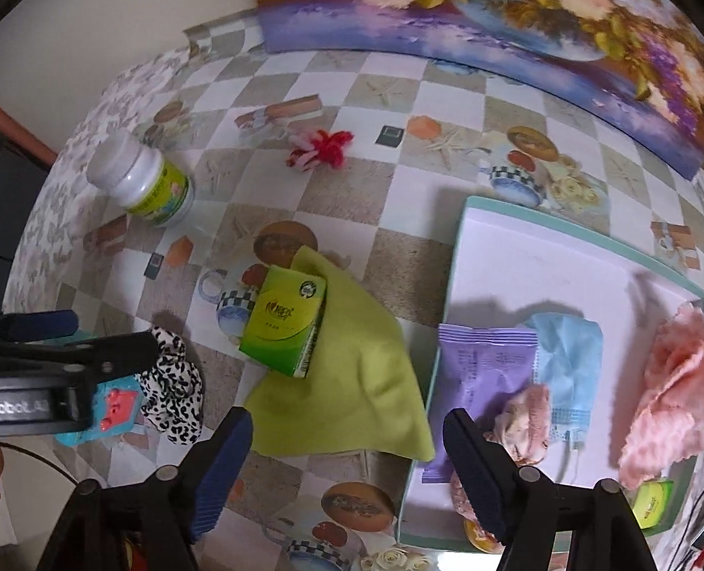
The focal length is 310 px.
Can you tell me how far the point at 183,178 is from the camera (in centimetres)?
24.0

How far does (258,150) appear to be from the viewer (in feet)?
0.873

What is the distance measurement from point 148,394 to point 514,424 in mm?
254

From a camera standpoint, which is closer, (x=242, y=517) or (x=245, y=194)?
(x=242, y=517)

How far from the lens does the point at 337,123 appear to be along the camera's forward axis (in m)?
0.261

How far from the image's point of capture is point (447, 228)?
8.66 inches

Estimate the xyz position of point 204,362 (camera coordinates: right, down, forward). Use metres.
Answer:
(-0.117, 0.058, 0.218)

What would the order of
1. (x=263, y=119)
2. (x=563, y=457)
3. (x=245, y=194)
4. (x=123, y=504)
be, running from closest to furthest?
(x=123, y=504), (x=563, y=457), (x=245, y=194), (x=263, y=119)

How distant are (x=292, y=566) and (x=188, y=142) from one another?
431 millimetres

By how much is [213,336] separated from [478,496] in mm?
215

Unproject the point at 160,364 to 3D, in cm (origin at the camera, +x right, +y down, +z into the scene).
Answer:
(-14.0, 5.4, 18.8)

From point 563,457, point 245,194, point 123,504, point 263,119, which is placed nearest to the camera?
point 123,504

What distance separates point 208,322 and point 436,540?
0.770ft

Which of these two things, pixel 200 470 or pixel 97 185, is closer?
pixel 200 470

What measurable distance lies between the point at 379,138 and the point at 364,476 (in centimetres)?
27.0

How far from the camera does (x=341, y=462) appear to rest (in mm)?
186

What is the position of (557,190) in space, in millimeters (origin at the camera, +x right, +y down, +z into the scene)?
(178, -89, 217)

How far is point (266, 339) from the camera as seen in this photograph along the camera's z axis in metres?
0.188

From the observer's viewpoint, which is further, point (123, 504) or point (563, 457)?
point (563, 457)

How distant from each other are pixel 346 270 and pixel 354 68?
0.244 meters

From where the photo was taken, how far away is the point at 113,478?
0.198 metres

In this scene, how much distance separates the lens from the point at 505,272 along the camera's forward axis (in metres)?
0.203

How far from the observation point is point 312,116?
10.56 inches
